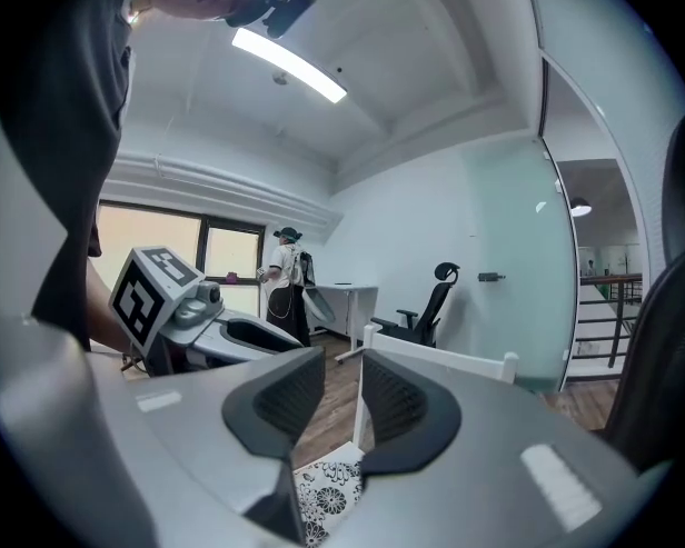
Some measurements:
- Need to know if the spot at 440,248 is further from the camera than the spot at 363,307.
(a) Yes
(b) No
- (b) No
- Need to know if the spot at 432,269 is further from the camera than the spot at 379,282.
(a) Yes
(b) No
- (b) No
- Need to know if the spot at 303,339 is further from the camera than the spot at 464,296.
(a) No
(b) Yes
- (b) Yes
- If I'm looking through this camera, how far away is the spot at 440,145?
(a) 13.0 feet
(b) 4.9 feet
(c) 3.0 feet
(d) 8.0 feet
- (b) 4.9 feet
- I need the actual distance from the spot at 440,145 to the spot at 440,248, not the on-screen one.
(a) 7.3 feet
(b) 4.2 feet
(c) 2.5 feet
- (b) 4.2 feet
